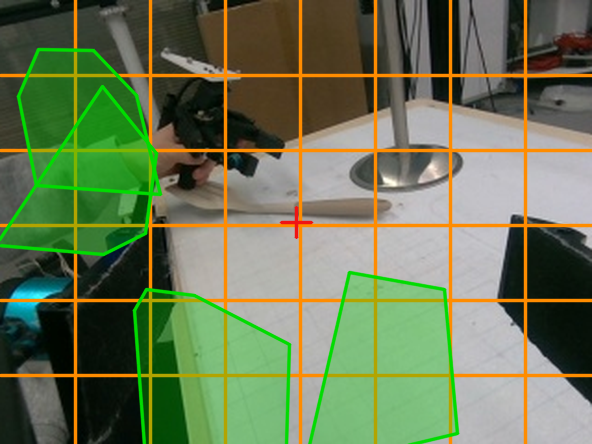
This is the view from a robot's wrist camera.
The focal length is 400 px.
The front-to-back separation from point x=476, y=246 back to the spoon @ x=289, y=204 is 14.2 cm.
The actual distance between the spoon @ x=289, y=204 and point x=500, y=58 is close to 250.7 cm.
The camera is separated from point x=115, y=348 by 7.1 cm.
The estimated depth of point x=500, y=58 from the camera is 244.4 cm.
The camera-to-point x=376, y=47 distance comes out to 244.8 cm.
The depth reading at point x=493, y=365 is 25.8 cm.
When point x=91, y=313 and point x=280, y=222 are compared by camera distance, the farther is point x=280, y=222.
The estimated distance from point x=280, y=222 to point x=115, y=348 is 41.8 cm.
